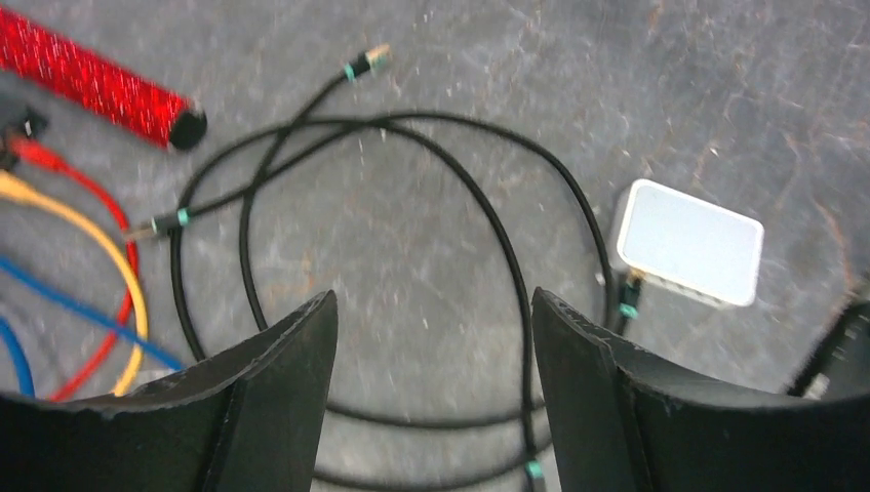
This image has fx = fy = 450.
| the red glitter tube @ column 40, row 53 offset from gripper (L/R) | 28.1 cm to the left |
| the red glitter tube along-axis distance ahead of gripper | 22.5 cm |
